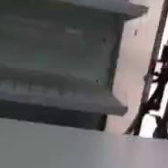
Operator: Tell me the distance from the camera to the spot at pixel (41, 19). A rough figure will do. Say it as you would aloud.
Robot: one hundred thirty-seven centimetres
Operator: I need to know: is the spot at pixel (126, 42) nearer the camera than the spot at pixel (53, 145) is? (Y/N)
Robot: N
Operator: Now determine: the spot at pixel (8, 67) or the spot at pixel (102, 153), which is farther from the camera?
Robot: the spot at pixel (8, 67)
